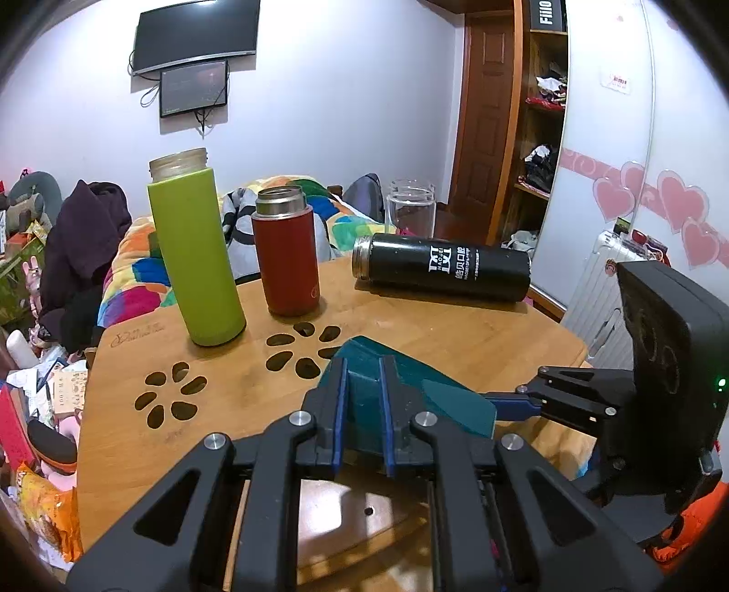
With respect to the tall green bottle at x=183, y=198, is the cup at x=411, y=200 on the right or the left as seen in the photo?
A. right
B. left
A.
Would you say the black bottle at x=396, y=260 is narrower than 4 cm?
A. Yes
B. No
B.
Taking the tall green bottle at x=183, y=198 as the fixed target, in which direction, right or left, must the black bottle at x=396, y=260 travel within the frame?
A. right
B. left
B.
To get the cup at x=411, y=200 over to the tall green bottle at x=183, y=198, would it have to move closer to the camera or farther from the camera?
A. closer
B. farther
A.
Would carrying the tall green bottle at x=183, y=198 to the black bottle at x=396, y=260 move it farther from the camera or closer to the camera?
A. closer
B. farther
B.
